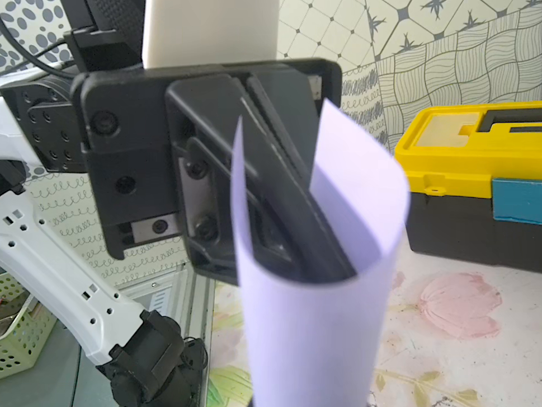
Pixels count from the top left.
The scene depth at the spot at <163, 67> is 0.134 meters.
From the lens, the spot at <112, 29> is about 0.187 meters away.
The scene depth at the spot at <135, 23> is 0.180 meters.
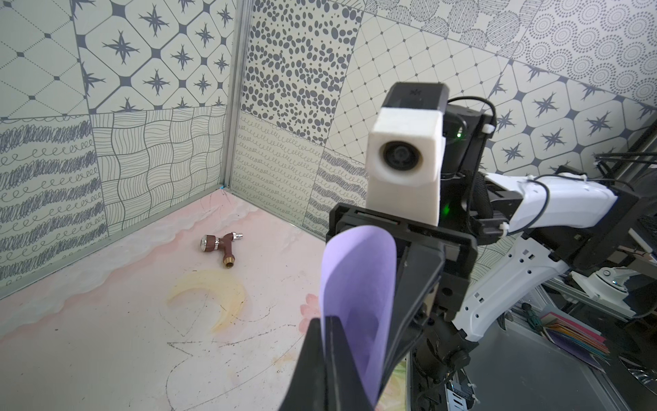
The scene depth at the spot at <131, 47> is 0.454 meters.
From the lens, the spot at <448, 347> is about 0.433 meters away.
The scene depth at the spot at <58, 238> is 0.460 meters.
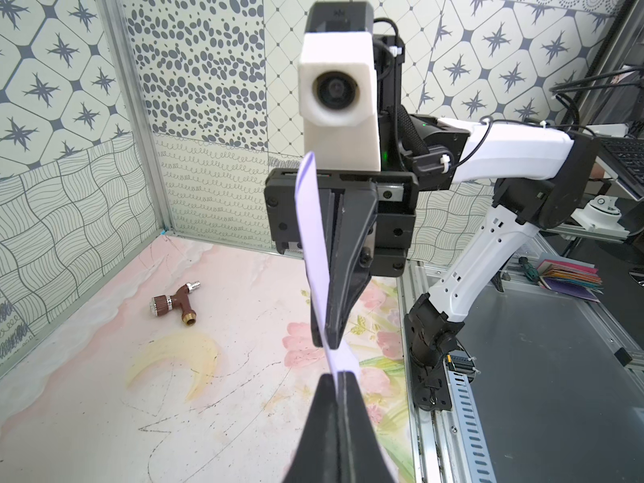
The scene depth at the spot at <577, 111> is 0.515 meters.
From the lens, the spot at <504, 295> is about 0.742 meters away.
The scene depth at the spot at <88, 37> is 0.583 meters.
